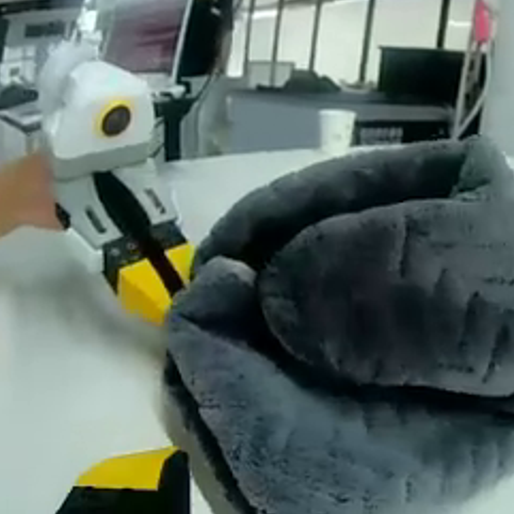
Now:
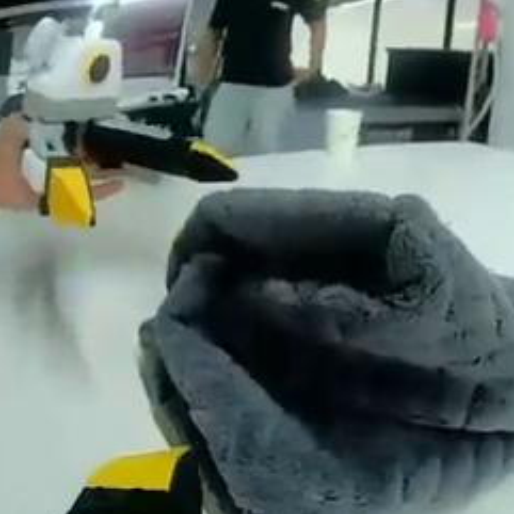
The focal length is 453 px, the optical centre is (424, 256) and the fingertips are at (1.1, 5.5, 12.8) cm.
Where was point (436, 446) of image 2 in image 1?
[439, 449]
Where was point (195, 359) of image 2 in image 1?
[206, 361]
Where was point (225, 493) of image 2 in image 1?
[237, 493]
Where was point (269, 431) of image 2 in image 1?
[283, 436]
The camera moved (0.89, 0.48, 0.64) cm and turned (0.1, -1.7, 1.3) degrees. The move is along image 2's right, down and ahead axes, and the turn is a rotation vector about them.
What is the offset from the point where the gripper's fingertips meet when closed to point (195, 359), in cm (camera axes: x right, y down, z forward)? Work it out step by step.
Match in image 1: (206, 361)
Lens distortion: too large to triangulate
Depth ~ 17.2 cm
Right of the camera ~ -9.8 cm
Down from the camera ~ 4.4 cm
From the fingertips = (right, down, depth) - fingertips = (-9.8, 4.4, 17.2) - (1.1, 5.5, 12.8) = (-10.9, -1.1, 4.4) cm
Is that point where the fingertips would close? no
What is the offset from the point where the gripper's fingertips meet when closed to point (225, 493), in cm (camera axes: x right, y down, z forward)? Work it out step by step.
Match in image 1: (237, 493)
Lens distortion: too large to triangulate
Depth ~ 15.0 cm
Right of the camera ~ -8.0 cm
Down from the camera ~ 9.5 cm
From the fingertips = (right, down, depth) - fingertips = (-8.0, 9.5, 15.0) - (1.1, 5.5, 12.8) = (-9.1, 4.0, 2.2) cm
Is that point where the fingertips would close? no
